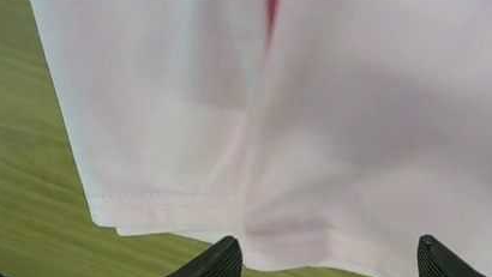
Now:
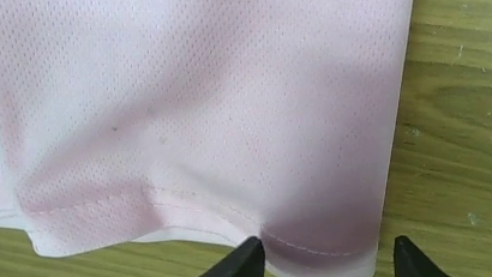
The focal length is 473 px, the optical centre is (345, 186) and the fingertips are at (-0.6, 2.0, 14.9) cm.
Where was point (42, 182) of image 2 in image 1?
[263, 215]
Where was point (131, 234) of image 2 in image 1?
[313, 261]
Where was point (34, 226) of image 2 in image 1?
[250, 246]
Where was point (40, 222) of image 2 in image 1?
[255, 243]
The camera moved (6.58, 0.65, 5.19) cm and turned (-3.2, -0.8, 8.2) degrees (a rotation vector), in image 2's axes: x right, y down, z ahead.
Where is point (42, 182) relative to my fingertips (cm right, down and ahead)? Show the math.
In image 1: (263, 215)
Lens distortion: small
With the camera's turn undone = (263, 215) rotated by (3.2, 0.8, -8.2) degrees = (273, 199)
Disparity in x = 273 - 42 = 231 px
Pixels from centre = 273 - 345 = -72 px
Depth = (focal length * move right - pixels from centre * move ahead) / disparity = (473 * 6.58 - (-72) * 5.19) / 231 = (3112.34 - (-373.68)) / 231 = 3486.02 / 231 = 15.1 cm
Right of the camera = (x - centre x) * depth / focal length = (42 - 345) * 15.1 / 473 = -9.7 cm
Down from the camera = (y - centre y) * depth / focal length = (182 - 186) * 15.1 / 473 = -0.1 cm
From the fingertips = (right, down, depth) - fingertips = (-9.7, -0.1, 15.1) - (-0.6, 2.0, 14.9) = (-9.1, -2.1, 0.2) cm
Is that point where the fingertips would close? no
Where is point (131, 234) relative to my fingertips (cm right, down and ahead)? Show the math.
In image 1: (313, 261)
Lens distortion: small
With the camera's turn undone = (313, 261) rotated by (3.2, 0.8, -8.2) degrees = (329, 237)
Disparity in x = 329 - 131 = 198 px
Pixels from centre = 329 - 345 = -16 px
Depth = (focal length * move right - pixels from centre * move ahead) / disparity = (473 * 6.58 - (-16) * 5.19) / 198 = (3112.34 - (-83.04)) / 198 = 3195.38 / 198 = 16.1 cm
Right of the camera = (x - centre x) * depth / focal length = (131 - 345) * 16.1 / 473 = -7.3 cm
Down from the camera = (y - centre y) * depth / focal length = (234 - 186) * 16.1 / 473 = 1.6 cm
From the fingertips = (right, down, depth) - fingertips = (-7.3, 1.6, 16.1) - (-0.6, 2.0, 14.9) = (-6.7, -0.4, 1.2) cm
Is that point where the fingertips would close? no
